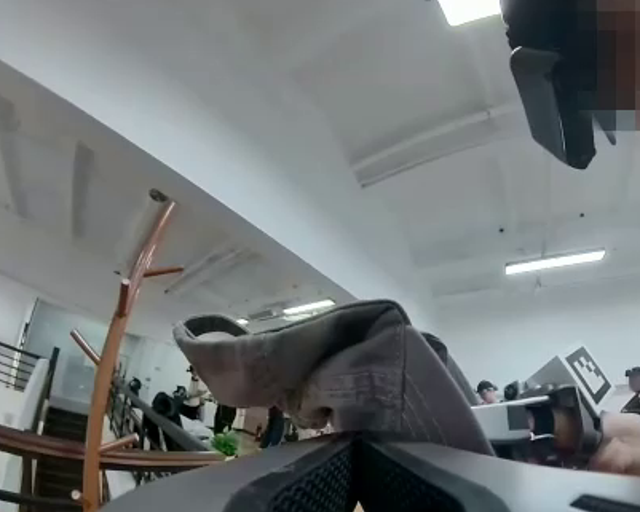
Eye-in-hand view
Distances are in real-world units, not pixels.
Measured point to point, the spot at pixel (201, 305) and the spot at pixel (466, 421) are 514 centimetres apart.
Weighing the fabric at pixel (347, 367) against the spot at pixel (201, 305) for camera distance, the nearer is the fabric at pixel (347, 367).
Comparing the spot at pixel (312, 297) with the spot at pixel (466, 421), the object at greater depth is the spot at pixel (312, 297).
